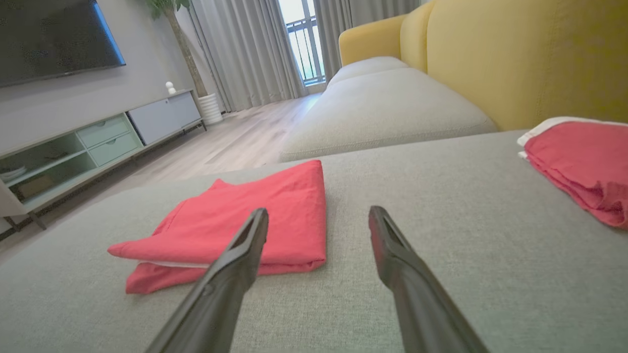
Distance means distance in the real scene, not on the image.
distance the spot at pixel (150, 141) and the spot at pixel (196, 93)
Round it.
approx. 1.24 metres
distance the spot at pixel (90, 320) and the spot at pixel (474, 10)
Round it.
approx. 1.03 metres
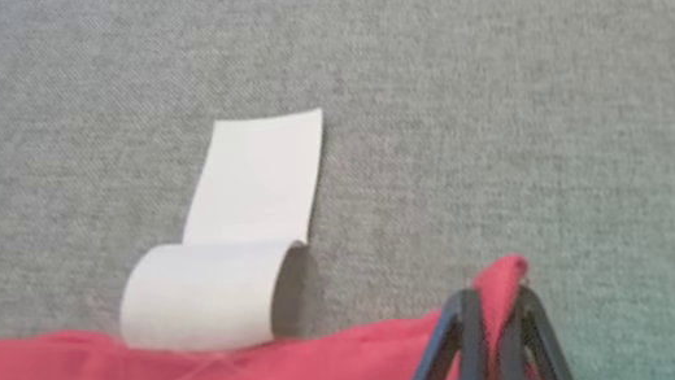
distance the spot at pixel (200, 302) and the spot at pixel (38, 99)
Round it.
approx. 0.08 metres
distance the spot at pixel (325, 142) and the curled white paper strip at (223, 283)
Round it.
approx. 0.04 metres
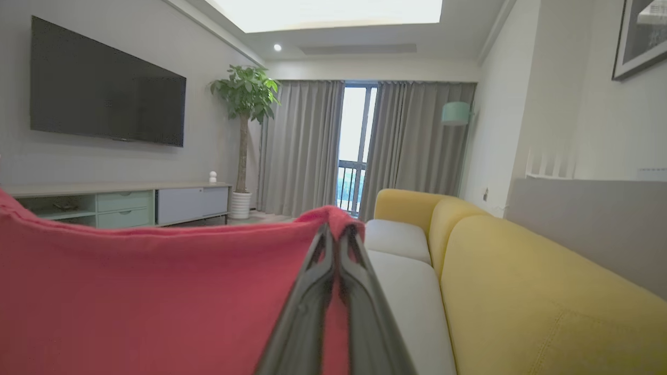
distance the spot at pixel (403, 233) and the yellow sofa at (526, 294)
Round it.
approx. 1.66 metres
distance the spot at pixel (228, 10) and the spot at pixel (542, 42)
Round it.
approx. 2.97 metres
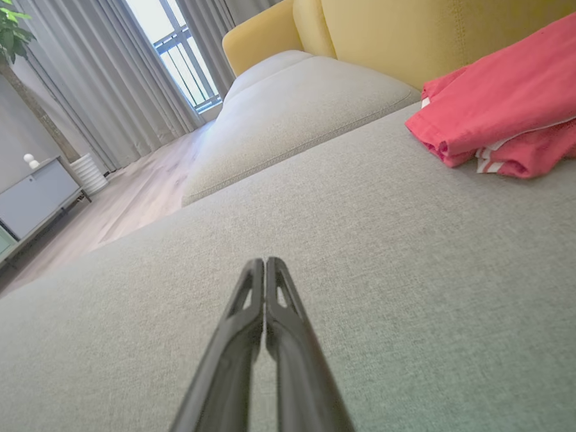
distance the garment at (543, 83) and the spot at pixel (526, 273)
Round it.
approx. 0.16 metres
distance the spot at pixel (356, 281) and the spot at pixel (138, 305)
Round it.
approx. 0.20 metres
